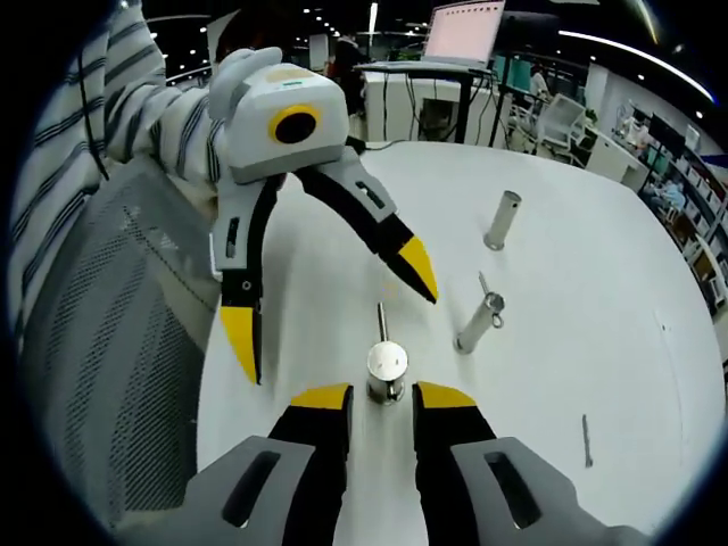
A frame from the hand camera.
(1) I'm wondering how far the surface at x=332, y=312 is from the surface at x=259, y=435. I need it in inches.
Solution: about 4.6 in
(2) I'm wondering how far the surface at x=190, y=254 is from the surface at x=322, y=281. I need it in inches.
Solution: about 5.9 in
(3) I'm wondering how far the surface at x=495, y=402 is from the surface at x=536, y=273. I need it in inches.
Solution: about 5.8 in
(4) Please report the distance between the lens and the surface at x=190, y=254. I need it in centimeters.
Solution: about 19.7 cm
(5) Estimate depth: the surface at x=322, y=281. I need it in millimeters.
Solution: about 215 mm
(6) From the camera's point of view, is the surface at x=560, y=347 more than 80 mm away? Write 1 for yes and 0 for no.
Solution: 1
